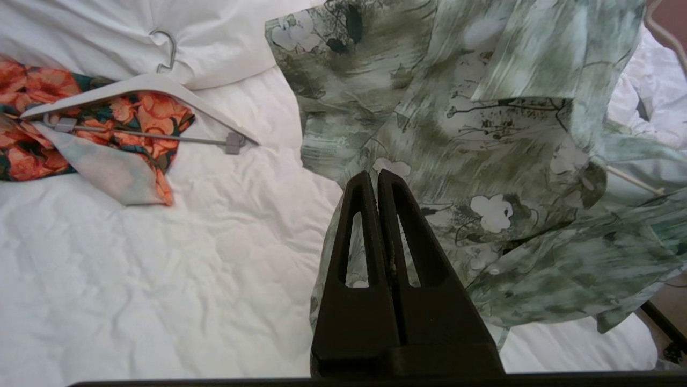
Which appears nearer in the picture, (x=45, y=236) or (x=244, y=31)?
(x=45, y=236)

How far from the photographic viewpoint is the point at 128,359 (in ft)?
1.619

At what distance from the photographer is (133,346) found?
1.656ft

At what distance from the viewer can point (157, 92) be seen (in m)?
0.728

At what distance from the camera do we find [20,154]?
599mm

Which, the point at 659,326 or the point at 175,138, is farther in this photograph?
the point at 659,326

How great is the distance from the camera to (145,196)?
0.635 meters

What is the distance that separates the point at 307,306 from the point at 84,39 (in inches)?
26.60

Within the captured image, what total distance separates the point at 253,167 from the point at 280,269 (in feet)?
0.779

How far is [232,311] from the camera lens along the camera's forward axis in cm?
56.5

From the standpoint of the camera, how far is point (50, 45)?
67.6 centimetres

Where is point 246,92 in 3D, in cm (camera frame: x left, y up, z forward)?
(24.4, 26.5, 86.6)

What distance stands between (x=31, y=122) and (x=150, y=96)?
20.7 cm

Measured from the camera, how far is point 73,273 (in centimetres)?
54.2

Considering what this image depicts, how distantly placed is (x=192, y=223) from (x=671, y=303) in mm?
1937

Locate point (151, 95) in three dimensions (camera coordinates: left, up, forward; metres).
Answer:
(0.406, 0.218, 0.728)

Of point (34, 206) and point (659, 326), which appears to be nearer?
point (34, 206)
